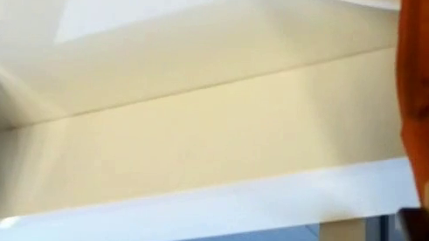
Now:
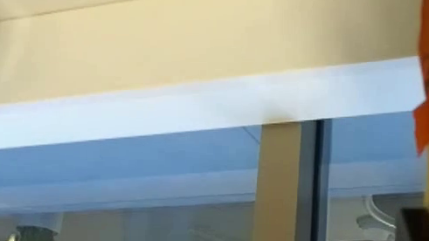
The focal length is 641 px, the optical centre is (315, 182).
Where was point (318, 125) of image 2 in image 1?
[382, 221]
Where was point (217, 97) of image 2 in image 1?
[269, 196]
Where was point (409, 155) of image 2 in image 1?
out of view
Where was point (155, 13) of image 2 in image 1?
[199, 107]
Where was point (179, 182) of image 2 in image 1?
out of view
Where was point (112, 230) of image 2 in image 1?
out of view
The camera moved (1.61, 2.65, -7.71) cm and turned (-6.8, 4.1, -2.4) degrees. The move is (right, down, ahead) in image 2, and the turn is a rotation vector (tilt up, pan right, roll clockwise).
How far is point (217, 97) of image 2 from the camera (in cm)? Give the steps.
In image 1: (269, 196)
Lens distortion: small
Corrected for the turn = (269, 196) rotated by (6.8, -4.1, 2.4) degrees = (223, 117)
Shift in y = 117 - 97 = 20 px
Pixels from centre = 117 - 182 = -65 px
Depth = (focal length · move down - pixels from centre · move ahead) / shift = (641 · 2.65 - (-65) · (-7.71)) / 20 = (1698.65 - 501.15) / 20 = 1197.5 / 20 = 59.9 cm
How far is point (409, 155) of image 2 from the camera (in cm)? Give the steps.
In image 1: out of view, so can't triangulate
Depth ≈ 74.3 cm
